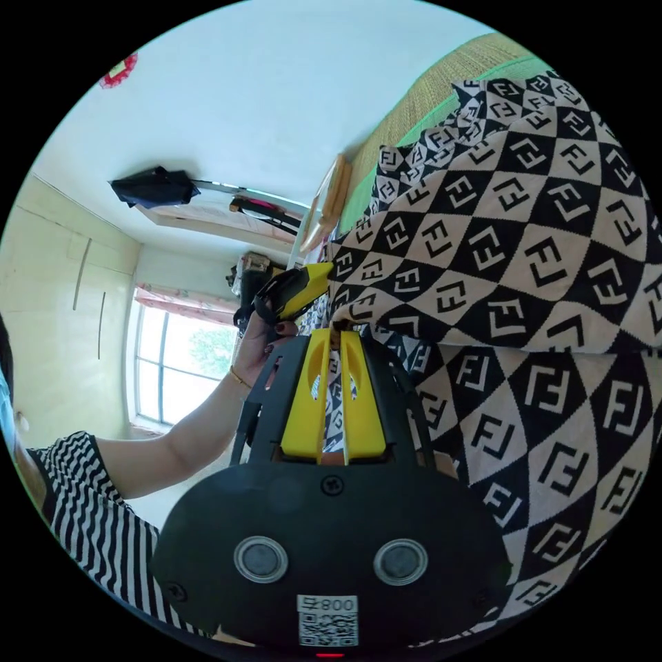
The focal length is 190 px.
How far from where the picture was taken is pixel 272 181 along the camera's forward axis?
967 mm

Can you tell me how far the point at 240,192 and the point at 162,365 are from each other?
4069 mm

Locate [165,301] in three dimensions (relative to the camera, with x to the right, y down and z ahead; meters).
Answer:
(-3.401, -0.750, 3.014)

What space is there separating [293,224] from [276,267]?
5.321 feet

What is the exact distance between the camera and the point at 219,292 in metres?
3.319

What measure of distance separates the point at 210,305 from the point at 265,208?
2.774 m

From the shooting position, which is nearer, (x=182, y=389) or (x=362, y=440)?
(x=362, y=440)

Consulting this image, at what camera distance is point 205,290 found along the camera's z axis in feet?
10.559

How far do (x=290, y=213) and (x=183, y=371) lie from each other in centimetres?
400.7

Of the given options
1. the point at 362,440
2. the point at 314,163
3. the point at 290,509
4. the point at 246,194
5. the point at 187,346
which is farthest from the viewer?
the point at 187,346

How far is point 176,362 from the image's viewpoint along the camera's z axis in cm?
336.2

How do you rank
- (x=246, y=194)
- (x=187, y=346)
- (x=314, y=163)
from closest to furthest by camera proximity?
1. (x=314, y=163)
2. (x=246, y=194)
3. (x=187, y=346)

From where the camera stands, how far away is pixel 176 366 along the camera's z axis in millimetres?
3371

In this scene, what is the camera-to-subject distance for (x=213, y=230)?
202.0cm

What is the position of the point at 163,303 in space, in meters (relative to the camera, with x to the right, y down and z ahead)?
(-3.443, -0.722, 2.993)

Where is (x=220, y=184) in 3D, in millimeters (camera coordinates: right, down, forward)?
(-844, -1140, 1019)

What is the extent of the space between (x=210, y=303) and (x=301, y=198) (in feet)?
9.883

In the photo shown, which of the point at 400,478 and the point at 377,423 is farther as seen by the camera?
the point at 377,423

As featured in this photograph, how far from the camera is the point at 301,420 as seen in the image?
0.226 feet

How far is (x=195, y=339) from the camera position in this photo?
3.450m

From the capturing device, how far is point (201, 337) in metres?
3.485
